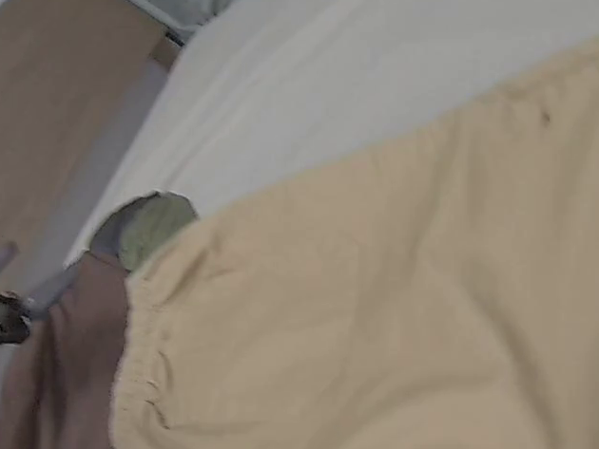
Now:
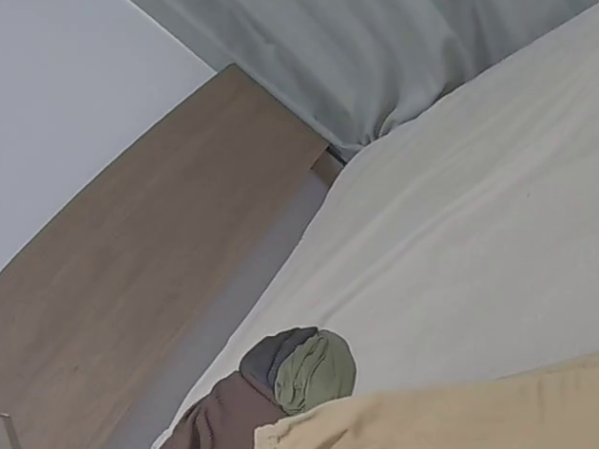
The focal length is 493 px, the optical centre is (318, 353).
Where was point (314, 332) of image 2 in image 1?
[155, 196]
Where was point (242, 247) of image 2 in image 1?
[84, 140]
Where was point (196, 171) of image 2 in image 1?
[25, 68]
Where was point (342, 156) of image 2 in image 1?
[181, 38]
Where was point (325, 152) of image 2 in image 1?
[163, 37]
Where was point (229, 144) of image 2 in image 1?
[59, 37]
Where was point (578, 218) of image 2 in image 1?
[401, 28]
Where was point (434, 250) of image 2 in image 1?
[267, 91]
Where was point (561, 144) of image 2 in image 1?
out of view
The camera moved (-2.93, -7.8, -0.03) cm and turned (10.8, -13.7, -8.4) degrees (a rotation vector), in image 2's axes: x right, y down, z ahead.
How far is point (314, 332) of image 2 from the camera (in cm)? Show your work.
In image 1: (155, 196)
Lens distortion: too large to triangulate
Depth by eye ~ 68.5 cm
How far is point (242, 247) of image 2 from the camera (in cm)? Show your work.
In image 1: (84, 140)
Lens distortion: too large to triangulate
Depth by eye ~ 123.7 cm
